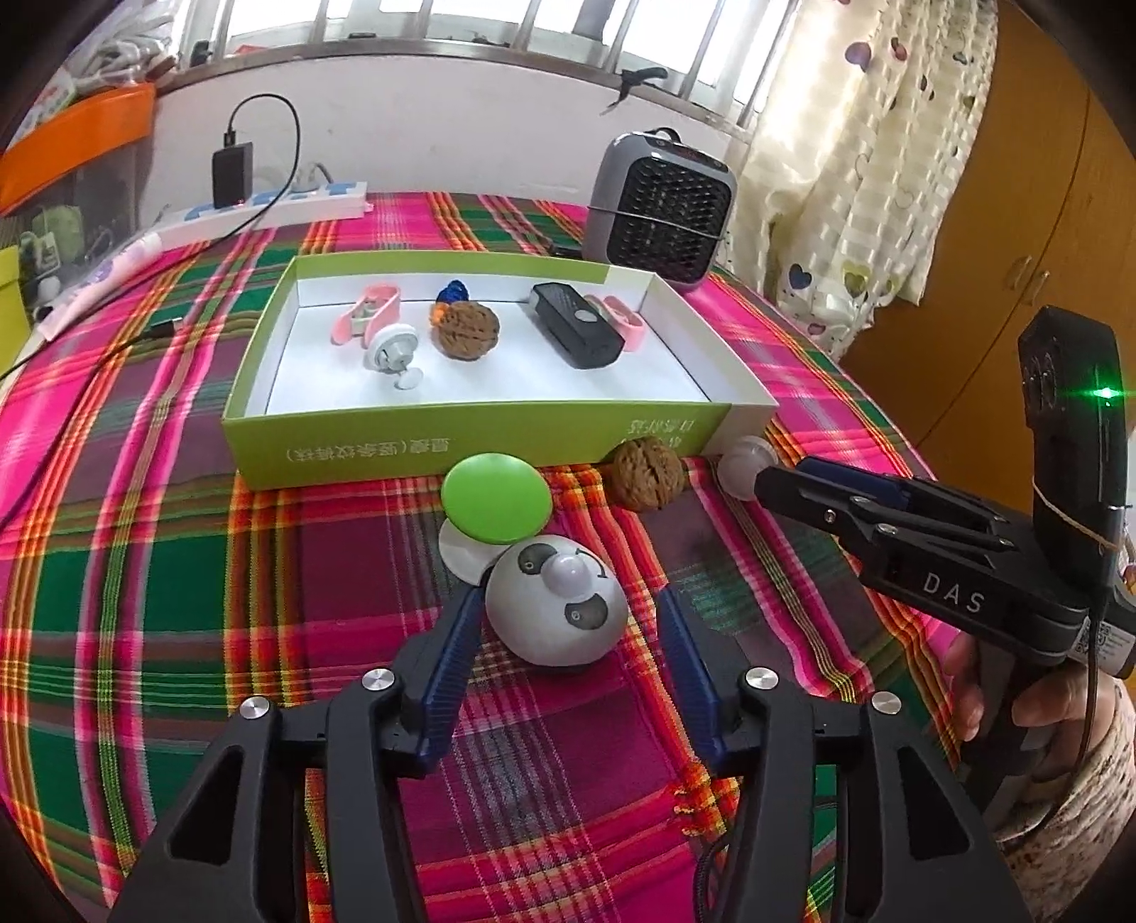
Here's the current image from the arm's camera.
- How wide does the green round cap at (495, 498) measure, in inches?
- About 1.3 in.
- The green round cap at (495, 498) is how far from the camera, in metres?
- About 0.128 m.
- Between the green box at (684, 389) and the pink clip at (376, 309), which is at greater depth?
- The green box.
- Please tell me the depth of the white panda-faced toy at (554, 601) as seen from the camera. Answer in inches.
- About 4.8 in.
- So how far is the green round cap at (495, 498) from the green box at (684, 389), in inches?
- About 6.4 in.
